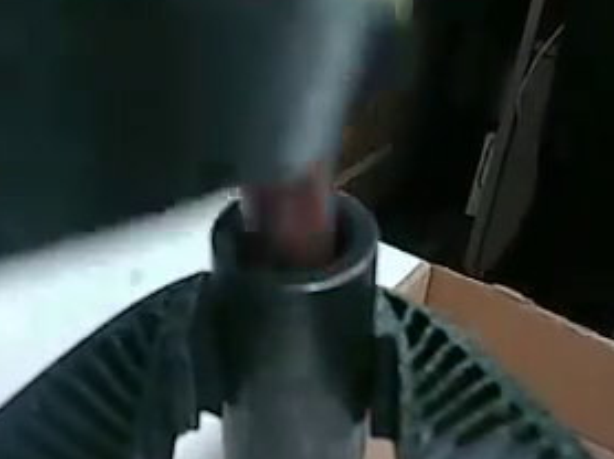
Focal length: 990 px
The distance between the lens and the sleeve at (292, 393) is 12.7 cm.
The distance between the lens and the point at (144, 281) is 48.1 cm.
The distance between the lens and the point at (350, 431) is 13.5 cm.
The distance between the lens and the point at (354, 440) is 13.7 cm.
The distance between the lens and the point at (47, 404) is 10.8 cm.
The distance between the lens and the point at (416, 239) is 183.5 cm.
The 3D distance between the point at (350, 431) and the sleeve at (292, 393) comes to 1.2 cm.
